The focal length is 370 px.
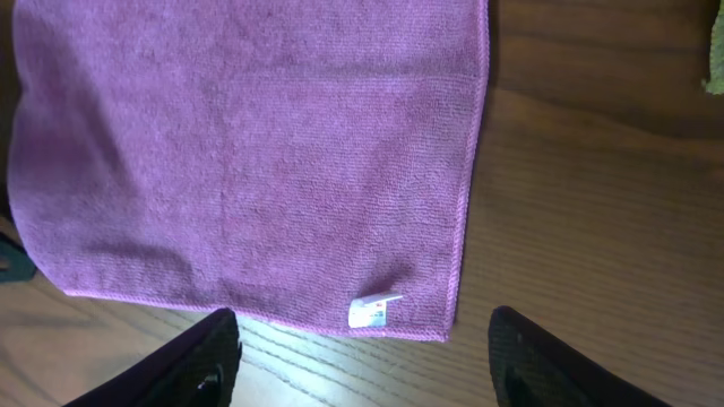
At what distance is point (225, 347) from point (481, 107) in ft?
0.517

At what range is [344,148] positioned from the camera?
0.657 ft

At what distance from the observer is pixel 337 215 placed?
20.3 cm

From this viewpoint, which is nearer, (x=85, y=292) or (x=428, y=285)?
(x=428, y=285)

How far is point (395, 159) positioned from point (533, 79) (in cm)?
7.8

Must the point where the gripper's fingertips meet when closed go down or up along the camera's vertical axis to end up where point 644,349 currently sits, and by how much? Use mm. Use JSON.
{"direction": "down", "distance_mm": 37}

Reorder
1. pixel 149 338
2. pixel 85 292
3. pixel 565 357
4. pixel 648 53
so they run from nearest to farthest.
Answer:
pixel 565 357, pixel 648 53, pixel 85 292, pixel 149 338

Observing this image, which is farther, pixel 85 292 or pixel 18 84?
pixel 18 84

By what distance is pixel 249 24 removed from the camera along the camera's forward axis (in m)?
0.207

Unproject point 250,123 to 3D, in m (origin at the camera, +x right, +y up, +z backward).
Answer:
(-0.062, 0.045, -0.210)

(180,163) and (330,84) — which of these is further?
(180,163)

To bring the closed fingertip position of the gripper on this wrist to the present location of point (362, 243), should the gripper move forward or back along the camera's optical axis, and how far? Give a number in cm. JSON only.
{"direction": "forward", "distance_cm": 10.6}

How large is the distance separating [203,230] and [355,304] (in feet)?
0.332

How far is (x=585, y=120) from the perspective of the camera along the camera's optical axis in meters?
0.176

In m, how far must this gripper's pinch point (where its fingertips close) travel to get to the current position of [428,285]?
0.106

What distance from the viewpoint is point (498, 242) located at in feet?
0.617

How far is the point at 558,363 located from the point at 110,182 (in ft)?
0.839

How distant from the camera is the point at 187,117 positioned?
21.8 centimetres

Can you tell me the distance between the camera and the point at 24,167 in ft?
0.759

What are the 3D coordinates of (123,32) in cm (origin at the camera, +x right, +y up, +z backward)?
(-14.5, 10.5, -22.4)

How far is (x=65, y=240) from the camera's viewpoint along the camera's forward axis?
8.68 inches

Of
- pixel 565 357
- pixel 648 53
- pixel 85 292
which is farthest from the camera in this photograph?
pixel 85 292

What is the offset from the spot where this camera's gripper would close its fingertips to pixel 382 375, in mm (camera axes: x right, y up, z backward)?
(14, -63, -112)

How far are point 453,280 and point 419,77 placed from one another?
4.23 inches

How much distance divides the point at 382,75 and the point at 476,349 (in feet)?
0.505

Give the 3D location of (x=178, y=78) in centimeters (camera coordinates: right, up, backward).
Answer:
(-10.8, 7.4, -21.8)

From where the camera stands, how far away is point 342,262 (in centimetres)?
20.3
